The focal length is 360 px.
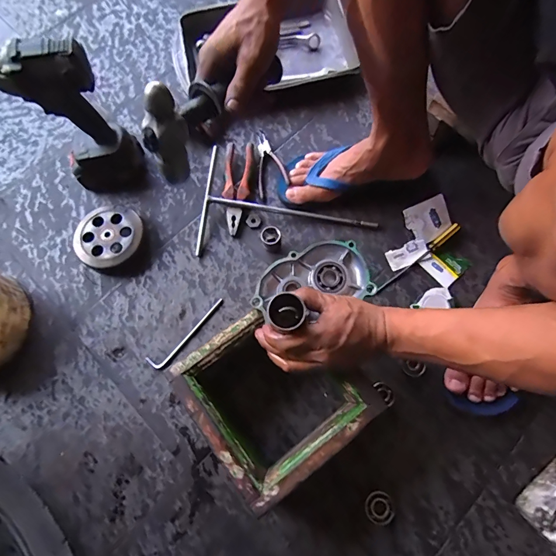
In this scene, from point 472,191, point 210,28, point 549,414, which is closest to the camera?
point 549,414

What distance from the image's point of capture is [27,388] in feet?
1.790

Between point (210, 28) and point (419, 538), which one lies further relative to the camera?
point (210, 28)

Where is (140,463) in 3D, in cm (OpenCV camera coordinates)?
(-19.5, 26.3, 51.0)

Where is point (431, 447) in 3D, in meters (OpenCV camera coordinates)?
(0.216, 0.237, 0.504)

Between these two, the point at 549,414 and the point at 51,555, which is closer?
the point at 51,555

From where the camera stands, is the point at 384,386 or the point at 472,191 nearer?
the point at 384,386

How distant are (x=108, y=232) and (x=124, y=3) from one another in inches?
23.24

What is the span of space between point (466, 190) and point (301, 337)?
1.461 feet

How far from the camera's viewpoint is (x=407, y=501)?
48.4cm

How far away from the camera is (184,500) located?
0.494m

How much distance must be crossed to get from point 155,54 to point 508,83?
682 millimetres

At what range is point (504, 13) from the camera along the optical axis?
0.338 meters

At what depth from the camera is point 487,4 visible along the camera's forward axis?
33.3 centimetres

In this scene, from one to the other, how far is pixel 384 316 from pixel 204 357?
0.733ft

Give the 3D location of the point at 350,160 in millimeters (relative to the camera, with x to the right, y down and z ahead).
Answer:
(115, -186, 572)

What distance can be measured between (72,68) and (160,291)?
32.5 cm

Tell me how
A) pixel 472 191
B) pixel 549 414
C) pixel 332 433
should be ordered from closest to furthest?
1. pixel 332 433
2. pixel 549 414
3. pixel 472 191

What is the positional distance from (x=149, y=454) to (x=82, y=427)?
0.356 feet

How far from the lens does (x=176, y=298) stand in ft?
1.922

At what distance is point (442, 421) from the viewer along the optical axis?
51.4 centimetres

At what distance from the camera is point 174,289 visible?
23.33 inches

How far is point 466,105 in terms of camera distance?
1.387 feet
